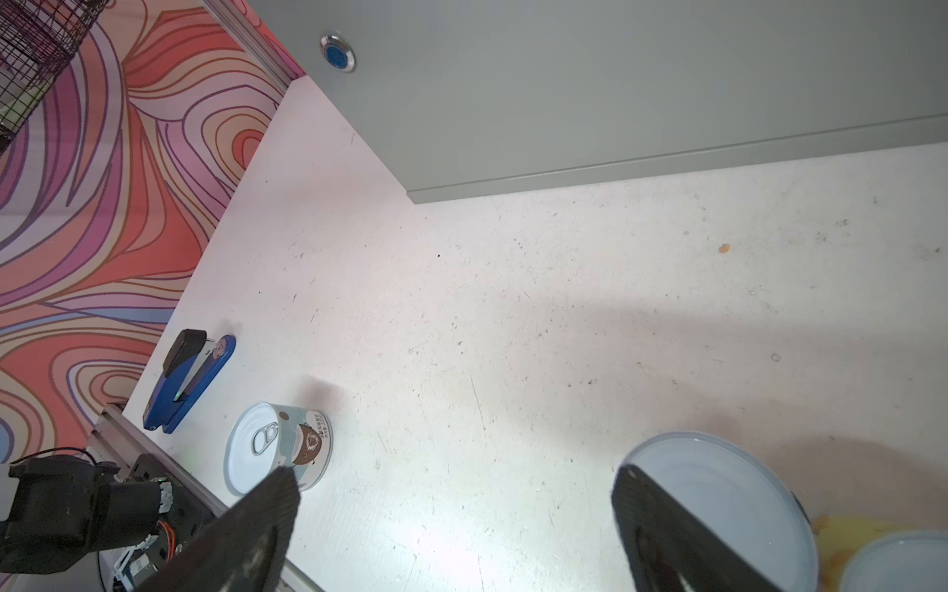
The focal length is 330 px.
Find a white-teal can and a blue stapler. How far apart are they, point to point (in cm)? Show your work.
White-teal can: pixel (278, 434), depth ~ 29.3 cm
Blue stapler: pixel (195, 358), depth ~ 45.3 cm
Difference across the image ~ 20.0 cm
Depth difference = 45.3 - 29.3 = 16.0 cm
Total distance = sqrt(difference across the image**2 + depth difference**2) = sqrt(20.0**2 + 16.0**2) = 25.6 cm
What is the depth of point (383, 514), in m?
0.287
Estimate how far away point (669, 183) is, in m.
0.278
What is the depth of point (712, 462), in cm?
15.9
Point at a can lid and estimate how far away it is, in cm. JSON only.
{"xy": [248, 467], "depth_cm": 29.6}
